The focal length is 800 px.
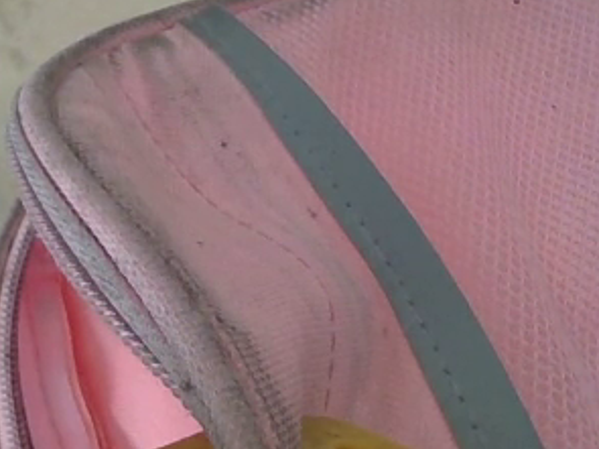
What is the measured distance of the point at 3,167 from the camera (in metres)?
0.444

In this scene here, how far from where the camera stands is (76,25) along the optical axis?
0.429 metres

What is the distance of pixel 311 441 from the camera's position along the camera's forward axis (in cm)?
8.6

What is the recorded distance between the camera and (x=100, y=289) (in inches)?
3.23

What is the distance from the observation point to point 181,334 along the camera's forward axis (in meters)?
0.077

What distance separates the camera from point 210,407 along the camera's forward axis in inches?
2.93

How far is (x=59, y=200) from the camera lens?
0.278 feet
